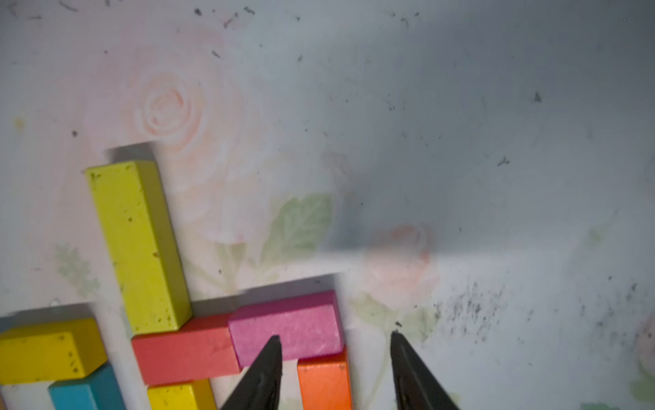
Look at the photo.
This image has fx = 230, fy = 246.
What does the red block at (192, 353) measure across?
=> around 1.2 inches
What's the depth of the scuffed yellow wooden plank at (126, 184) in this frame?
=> around 4.7 inches
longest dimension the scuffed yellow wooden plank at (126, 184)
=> around 3.5 inches
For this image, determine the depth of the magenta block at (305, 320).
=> around 4.9 inches
